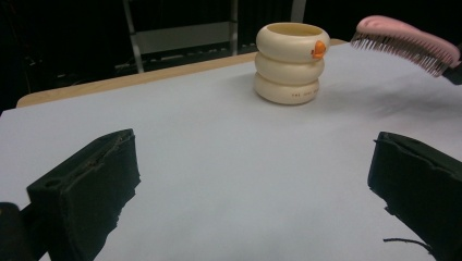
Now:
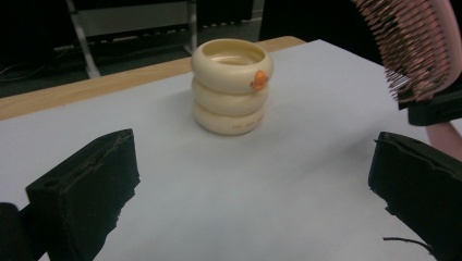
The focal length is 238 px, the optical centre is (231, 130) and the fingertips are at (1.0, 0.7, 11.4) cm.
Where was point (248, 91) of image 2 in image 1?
[308, 61]
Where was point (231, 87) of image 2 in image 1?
[293, 55]
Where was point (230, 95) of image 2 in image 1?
[291, 64]
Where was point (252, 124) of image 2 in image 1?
[309, 94]
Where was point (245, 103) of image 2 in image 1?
[305, 72]
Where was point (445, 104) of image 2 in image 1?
out of view
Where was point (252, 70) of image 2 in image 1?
[312, 40]
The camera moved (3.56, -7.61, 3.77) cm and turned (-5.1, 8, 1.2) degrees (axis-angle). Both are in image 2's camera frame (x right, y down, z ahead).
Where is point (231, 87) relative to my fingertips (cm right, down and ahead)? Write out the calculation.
Match in image 1: (293, 55)
Lens distortion: small
Corrected for the turn = (293, 55) rotated by (5.1, -8, -1.2) degrees = (258, 32)
Parallax in y = 32 - 87 = -55 px
Pixels from centre = 32 - 130 = -98 px
Depth = (focal length * move down - pixels from centre * move ahead) / parallax = (238 * (-7.61) - (-98) * 3.77) / (-55) = (-1811.18 - (-369.46)) / (-55) = -1441.72 / (-55) = 26.2 cm
Right of the camera = (x - centre x) * depth / focal length = (231 - 231) * 26.2 / 238 = 0.0 cm
Down from the camera = (y - centre y) * depth / focal length = (87 - 130) * 26.2 / 238 = -4.7 cm
Offset = (right, down, depth) - fingertips = (0.0, -4.7, 26.2) - (1.0, 0.7, 11.4) = (-1.0, -5.4, 14.8) cm
Between the fingers? no
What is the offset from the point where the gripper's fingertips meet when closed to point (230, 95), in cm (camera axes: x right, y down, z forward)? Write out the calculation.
Match in image 1: (291, 64)
Lens distortion: small
Corrected for the turn = (291, 64) rotated by (5.1, -8, -1.2) degrees = (256, 42)
Parallax in y = 42 - 95 = -53 px
Pixels from centre = 42 - 130 = -88 px
Depth = (focal length * move down - pixels from centre * move ahead) / parallax = (238 * (-7.61) - (-88) * 3.77) / (-53) = (-1811.18 - (-331.76)) / (-53) = -1479.42 / (-53) = 27.9 cm
Right of the camera = (x - centre x) * depth / focal length = (230 - 231) * 27.9 / 238 = -0.1 cm
Down from the camera = (y - centre y) * depth / focal length = (95 - 130) * 27.9 / 238 = -4.1 cm
Offset = (right, down, depth) - fingertips = (-0.1, -4.1, 27.9) - (1.0, 0.7, 11.4) = (-1.1, -4.8, 16.5) cm
Between the fingers? no
